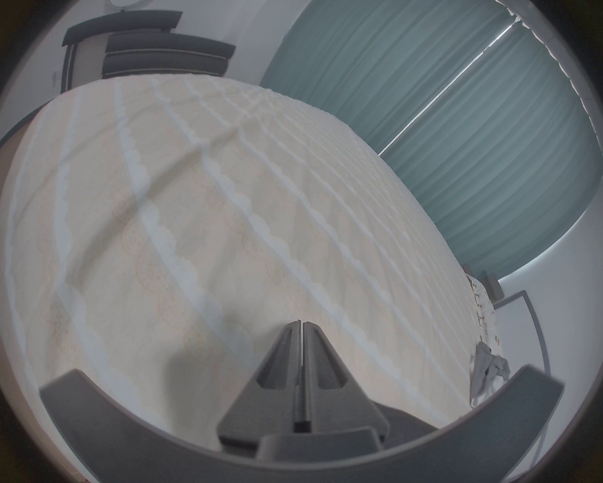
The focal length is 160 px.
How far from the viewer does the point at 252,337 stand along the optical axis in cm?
9.8

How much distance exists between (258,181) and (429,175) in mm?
1493

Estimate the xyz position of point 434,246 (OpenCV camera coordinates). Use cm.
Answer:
(56.2, 2.1, 56.4)

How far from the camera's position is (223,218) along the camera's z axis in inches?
5.18

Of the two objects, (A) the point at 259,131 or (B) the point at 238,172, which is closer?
(B) the point at 238,172

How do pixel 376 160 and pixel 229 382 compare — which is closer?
pixel 229 382

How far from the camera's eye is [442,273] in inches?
17.60

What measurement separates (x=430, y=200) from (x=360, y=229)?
1399 millimetres

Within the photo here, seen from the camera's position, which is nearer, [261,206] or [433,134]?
[261,206]

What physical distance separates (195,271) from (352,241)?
18.9 centimetres

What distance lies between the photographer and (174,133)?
144 mm

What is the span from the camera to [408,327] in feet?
0.642

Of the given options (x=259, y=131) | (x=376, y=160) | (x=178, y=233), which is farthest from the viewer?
(x=376, y=160)

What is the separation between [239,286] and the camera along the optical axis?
11.2 centimetres

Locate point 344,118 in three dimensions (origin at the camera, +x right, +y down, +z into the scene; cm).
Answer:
(39.1, -111.3, 123.3)

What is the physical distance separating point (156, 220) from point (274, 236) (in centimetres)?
10.1

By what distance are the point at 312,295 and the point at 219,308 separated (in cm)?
7.9

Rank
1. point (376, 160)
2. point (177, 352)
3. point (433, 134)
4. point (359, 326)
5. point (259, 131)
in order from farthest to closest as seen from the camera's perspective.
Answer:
point (433, 134), point (376, 160), point (259, 131), point (359, 326), point (177, 352)

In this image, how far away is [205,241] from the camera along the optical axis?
11.3cm

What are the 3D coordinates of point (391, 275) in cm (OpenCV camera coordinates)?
(14.2, 5.4, 23.3)

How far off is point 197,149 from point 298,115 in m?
0.437

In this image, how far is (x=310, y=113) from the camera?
0.567 meters

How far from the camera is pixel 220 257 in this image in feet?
0.375
